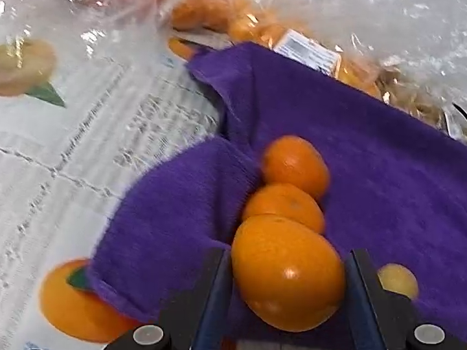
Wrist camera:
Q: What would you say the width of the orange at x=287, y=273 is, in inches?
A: 1.4 inches.
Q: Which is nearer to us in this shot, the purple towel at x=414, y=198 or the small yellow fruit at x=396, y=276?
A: The small yellow fruit.
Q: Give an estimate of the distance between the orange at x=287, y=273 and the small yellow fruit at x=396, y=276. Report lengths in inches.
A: 4.6 inches.
